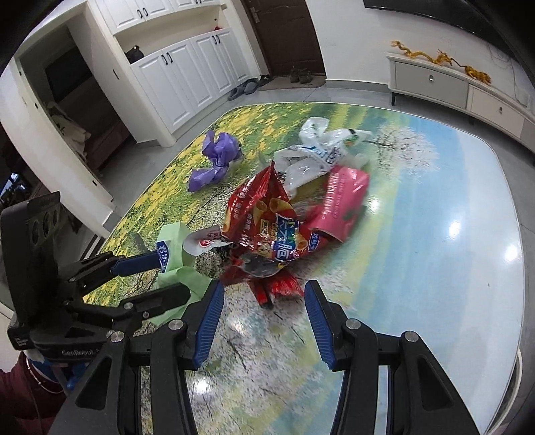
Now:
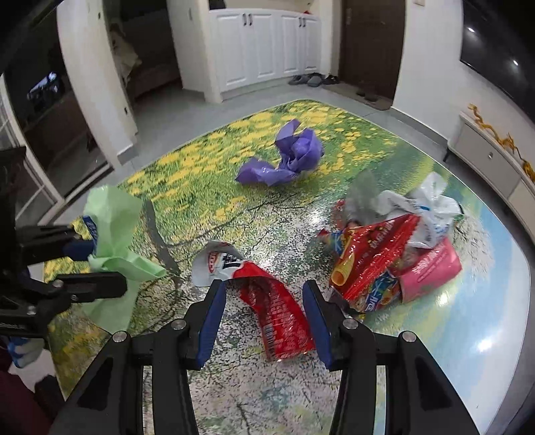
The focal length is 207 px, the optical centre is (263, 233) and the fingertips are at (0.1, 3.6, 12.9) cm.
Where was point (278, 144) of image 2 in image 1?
[204, 153]
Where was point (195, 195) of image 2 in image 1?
[165, 215]
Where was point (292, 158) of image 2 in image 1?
[217, 158]
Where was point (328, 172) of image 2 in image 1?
[254, 156]
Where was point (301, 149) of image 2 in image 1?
[219, 148]
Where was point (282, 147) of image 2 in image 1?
[208, 154]
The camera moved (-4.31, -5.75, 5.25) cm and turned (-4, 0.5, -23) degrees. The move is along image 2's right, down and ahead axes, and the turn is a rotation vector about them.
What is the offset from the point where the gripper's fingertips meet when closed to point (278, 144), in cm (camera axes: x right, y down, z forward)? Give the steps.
Same point in image 1: (204, 153)
Lens distortion: too large to triangulate
Depth ≈ 18.9 cm
Right of the camera ≈ 1.4 cm
Down from the camera ≈ -8.7 cm
From the fingertips = (right, down, depth) − fingertips = (1.4, -8.7, 18.9) − (0.1, 3.6, 12.9) = (1.3, -12.3, 6.0) cm
Between the fingers? no
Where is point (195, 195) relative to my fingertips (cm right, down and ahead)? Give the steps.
Same point in image 1: (165, 215)
Lens distortion: too large to triangulate
Depth ≈ 21.8 cm
Right of the camera ≈ -7.6 cm
Down from the camera ≈ -4.1 cm
From the fingertips = (right, down, depth) − fingertips = (-7.6, -4.1, 21.8) − (0.1, 3.6, 12.9) = (-7.7, -7.7, 8.9) cm
Between the fingers? no
